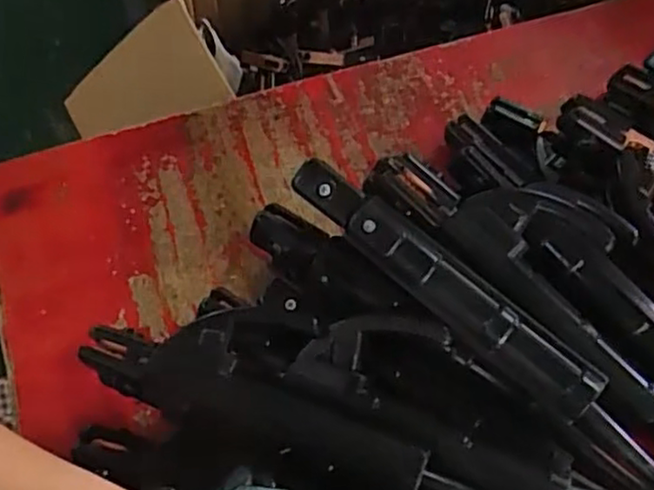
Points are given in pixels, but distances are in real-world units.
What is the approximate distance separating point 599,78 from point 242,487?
441 millimetres

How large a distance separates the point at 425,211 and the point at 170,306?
0.669 feet

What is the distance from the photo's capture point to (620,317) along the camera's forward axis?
39.6 centimetres

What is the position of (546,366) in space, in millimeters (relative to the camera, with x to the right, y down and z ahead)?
(111, 61, 345)

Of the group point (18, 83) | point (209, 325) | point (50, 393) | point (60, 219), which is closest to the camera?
point (209, 325)

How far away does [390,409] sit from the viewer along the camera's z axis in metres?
0.37

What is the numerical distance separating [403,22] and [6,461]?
66.8 centimetres

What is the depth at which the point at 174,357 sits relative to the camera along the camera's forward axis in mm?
376

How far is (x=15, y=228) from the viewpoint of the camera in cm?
51.2

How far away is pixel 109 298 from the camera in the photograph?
0.48 meters

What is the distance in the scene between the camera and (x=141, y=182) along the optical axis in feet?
1.75

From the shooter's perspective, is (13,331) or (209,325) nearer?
(209,325)

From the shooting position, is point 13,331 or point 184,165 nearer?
point 13,331

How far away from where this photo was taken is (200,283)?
49.1 centimetres

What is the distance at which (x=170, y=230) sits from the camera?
0.51 metres

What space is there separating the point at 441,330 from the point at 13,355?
0.29 metres

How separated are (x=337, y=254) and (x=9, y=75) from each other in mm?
1721

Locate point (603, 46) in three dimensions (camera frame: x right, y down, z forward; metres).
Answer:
(0.237, -0.170, 0.583)

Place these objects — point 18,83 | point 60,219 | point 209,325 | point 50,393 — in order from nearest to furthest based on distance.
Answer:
1. point 209,325
2. point 50,393
3. point 60,219
4. point 18,83

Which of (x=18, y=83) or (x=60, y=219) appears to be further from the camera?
(x=18, y=83)

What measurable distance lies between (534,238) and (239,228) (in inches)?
8.65

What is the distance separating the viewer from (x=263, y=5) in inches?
32.52

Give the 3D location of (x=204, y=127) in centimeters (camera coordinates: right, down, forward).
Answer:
(-10.0, -9.6, 55.7)
